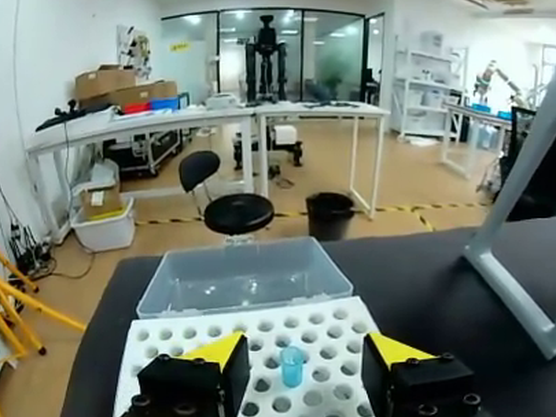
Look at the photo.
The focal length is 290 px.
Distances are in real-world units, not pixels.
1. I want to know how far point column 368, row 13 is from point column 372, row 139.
around 2.87 metres
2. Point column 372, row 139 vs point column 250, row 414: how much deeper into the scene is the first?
around 3.89 metres
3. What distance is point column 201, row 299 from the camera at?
around 0.22 metres
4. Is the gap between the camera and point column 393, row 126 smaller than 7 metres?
yes
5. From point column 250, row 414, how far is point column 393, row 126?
around 4.87 metres
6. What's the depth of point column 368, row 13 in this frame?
around 4.51 metres
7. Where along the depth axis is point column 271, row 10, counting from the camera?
around 4.60 metres
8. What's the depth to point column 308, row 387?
around 0.11 metres
